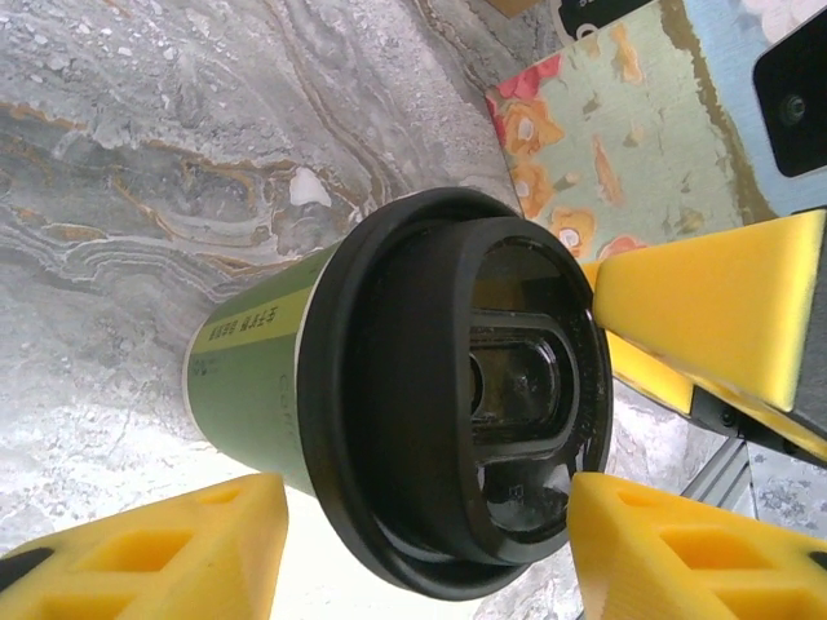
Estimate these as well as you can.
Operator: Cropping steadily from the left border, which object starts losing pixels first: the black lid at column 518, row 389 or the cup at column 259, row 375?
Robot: the cup
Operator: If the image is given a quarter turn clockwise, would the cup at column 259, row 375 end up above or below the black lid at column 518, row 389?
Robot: above
